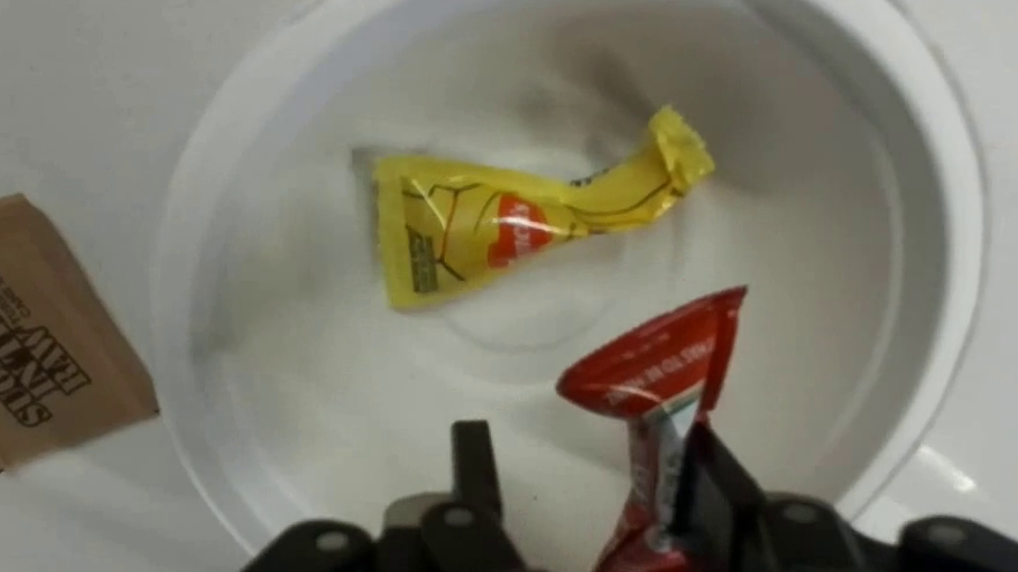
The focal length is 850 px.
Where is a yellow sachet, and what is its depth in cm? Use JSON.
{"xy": [484, 227], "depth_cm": 18.2}
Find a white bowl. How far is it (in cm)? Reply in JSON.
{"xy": [952, 179], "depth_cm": 14.4}
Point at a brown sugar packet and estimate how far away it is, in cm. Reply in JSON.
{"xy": [12, 340], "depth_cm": 20.3}
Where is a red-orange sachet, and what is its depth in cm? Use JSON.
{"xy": [652, 376], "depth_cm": 15.2}
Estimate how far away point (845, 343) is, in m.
0.18
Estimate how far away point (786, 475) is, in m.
0.19
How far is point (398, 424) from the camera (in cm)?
21.3
